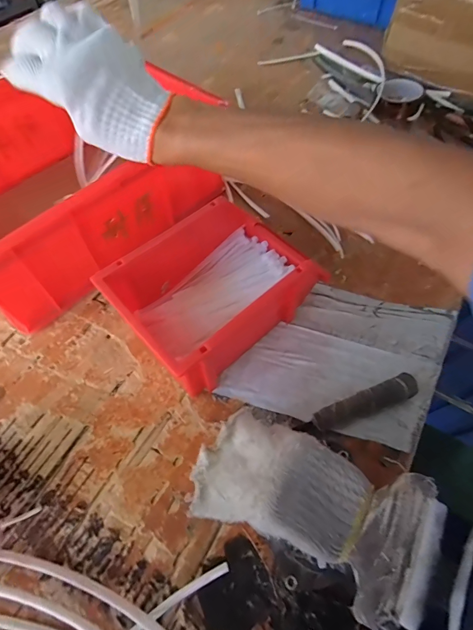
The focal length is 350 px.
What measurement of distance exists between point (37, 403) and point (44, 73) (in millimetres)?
342

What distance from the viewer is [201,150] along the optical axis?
0.986 ft

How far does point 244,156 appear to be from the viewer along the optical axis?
0.284 meters

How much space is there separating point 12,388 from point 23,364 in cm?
3.1

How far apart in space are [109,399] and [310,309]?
0.942 ft

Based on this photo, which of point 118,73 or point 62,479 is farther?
point 62,479

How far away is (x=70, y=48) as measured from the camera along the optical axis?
281 mm

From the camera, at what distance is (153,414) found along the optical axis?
409 mm

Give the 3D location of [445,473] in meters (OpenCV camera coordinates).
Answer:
(0.728, 0.551, 1.207)

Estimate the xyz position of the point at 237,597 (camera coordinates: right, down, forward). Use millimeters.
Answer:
(1, 266, 325)

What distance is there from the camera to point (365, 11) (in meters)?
1.017

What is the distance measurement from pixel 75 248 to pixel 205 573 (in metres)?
0.385

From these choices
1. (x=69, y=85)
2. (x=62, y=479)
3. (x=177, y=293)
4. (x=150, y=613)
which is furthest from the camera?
(x=177, y=293)

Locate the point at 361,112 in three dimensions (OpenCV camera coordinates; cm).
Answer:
(26.9, -43.5, 74.3)

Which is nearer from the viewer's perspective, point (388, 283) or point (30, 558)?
point (30, 558)

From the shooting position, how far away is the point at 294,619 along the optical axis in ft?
1.053

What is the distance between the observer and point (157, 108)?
12.17 inches

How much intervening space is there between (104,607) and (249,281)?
0.369 m

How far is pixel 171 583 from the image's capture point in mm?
329

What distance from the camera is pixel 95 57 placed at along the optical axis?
0.284 meters

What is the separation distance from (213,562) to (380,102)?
32.59 inches

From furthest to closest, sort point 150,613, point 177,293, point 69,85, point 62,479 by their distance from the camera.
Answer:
point 177,293 > point 62,479 > point 150,613 > point 69,85

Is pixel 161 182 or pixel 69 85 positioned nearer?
pixel 69 85
